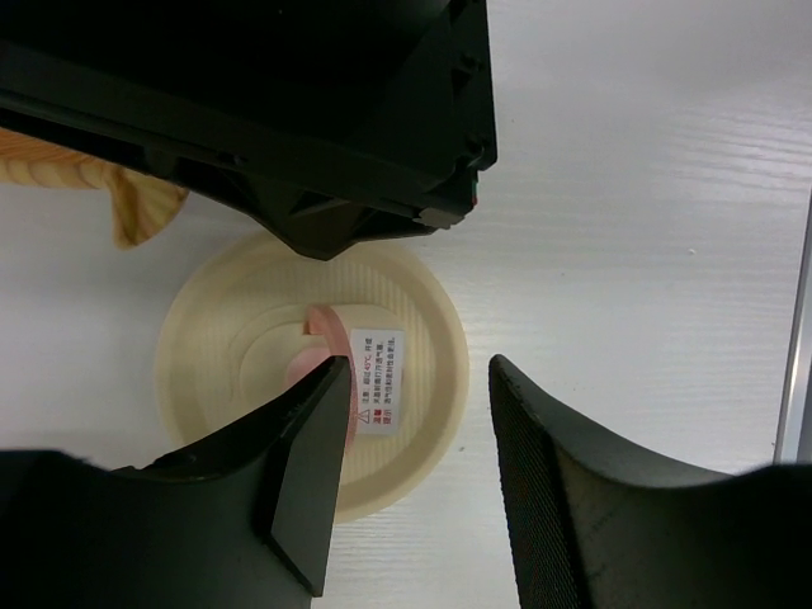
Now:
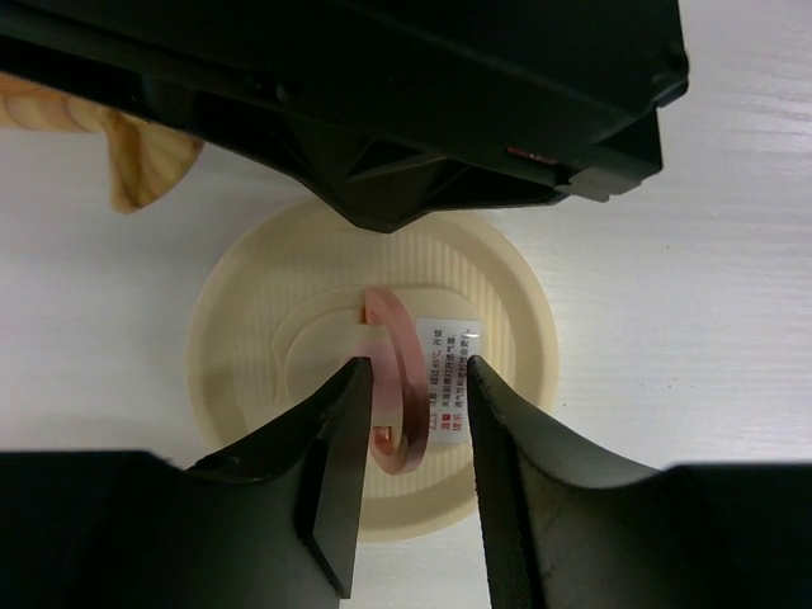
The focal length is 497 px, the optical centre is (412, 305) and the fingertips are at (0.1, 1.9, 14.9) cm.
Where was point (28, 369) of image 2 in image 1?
[18, 385]
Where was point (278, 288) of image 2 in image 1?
[235, 307]
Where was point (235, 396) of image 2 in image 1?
[197, 400]
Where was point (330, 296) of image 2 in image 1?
[279, 312]
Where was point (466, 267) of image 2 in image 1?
[391, 286]
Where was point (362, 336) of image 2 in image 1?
[305, 345]
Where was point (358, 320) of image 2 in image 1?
[302, 331]
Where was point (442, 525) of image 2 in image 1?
[374, 510]
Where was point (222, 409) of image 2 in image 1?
[186, 412]
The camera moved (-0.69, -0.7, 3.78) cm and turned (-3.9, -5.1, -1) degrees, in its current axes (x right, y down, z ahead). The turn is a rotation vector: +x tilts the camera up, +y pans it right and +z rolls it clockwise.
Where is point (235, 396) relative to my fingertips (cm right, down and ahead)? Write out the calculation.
Match in image 1: (197, 400)
Lens distortion: small
Without the rotation = (197, 400) rotated by (3.9, 5.1, 1) degrees = (248, 360)
Disparity in y = 360 - 396 = -36 px
Pixels from centre = 360 - 305 = 55 px
Depth = (focal length * move down - pixels from centre * move ahead) / disparity = (497 * (-0.7) - 55 * 3.78) / (-36) = (-347.9 - 207.9) / (-36) = -555.8 / (-36) = 15.4 cm
Right of the camera = (x - centre x) * depth / focal length = (235 - 412) * 15.4 / 497 = -5.5 cm
Down from the camera = (y - centre y) * depth / focal length = (396 - 305) * 15.4 / 497 = 2.8 cm
From the fingertips = (right, down, depth) - fingertips = (-5.5, 2.8, 15.4) - (0.1, 1.9, 14.9) = (-5.6, 0.9, 0.5) cm
Between the fingers? no
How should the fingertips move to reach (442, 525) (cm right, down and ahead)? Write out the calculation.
Match in image 1: (374, 510)
Lens distortion: small
Without the rotation = (374, 510) rotated by (3.9, 5.1, 1) degrees = (416, 471)
Disparity in y = 471 - 525 = -54 px
Pixels from centre = 471 - 305 = 166 px
Depth = (focal length * move down - pixels from centre * move ahead) / disparity = (497 * (-0.7) - 166 * 3.78) / (-54) = (-347.9 - 627.48) / (-54) = -975.38 / (-54) = 18.1 cm
Right of the camera = (x - centre x) * depth / focal length = (442 - 412) * 18.1 / 497 = 1.1 cm
Down from the camera = (y - centre y) * depth / focal length = (525 - 305) * 18.1 / 497 = 8.0 cm
From the fingertips = (right, down, depth) - fingertips = (1.1, 8.0, 18.1) - (0.1, 1.9, 14.9) = (1.0, 6.1, 3.2) cm
Between the fingers? no
